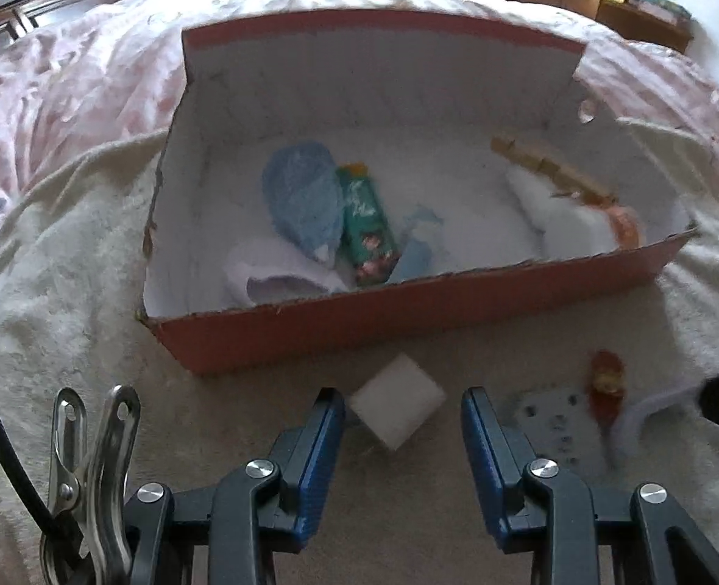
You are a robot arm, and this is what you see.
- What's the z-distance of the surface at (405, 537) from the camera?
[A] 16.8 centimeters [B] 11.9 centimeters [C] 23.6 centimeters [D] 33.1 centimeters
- [B]
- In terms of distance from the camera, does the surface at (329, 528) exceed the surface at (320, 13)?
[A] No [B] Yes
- [A]
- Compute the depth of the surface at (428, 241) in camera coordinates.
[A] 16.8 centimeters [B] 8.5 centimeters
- [A]
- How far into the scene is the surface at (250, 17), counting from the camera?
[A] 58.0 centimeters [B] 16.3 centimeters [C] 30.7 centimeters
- [B]
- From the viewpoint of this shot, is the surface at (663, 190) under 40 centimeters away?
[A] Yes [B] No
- [A]
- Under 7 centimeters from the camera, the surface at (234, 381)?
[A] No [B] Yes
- [A]
